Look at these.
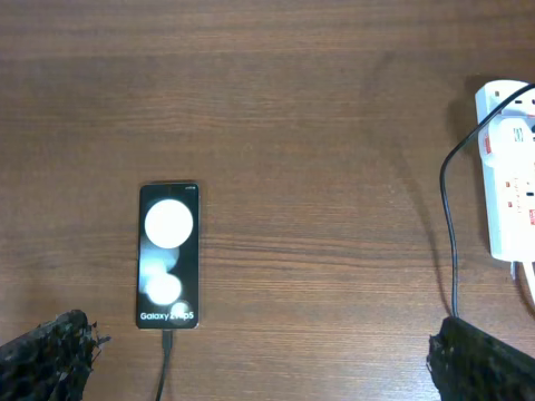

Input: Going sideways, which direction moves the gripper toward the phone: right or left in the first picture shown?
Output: left
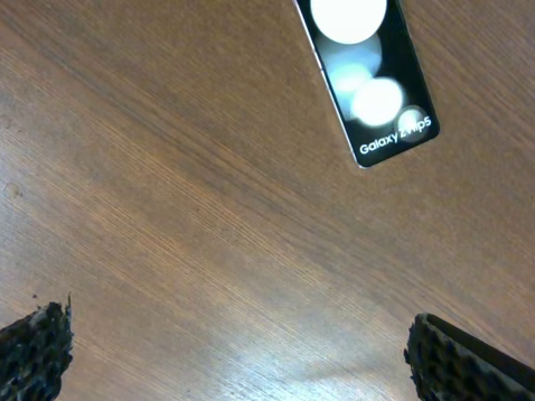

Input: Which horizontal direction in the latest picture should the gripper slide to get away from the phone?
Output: left
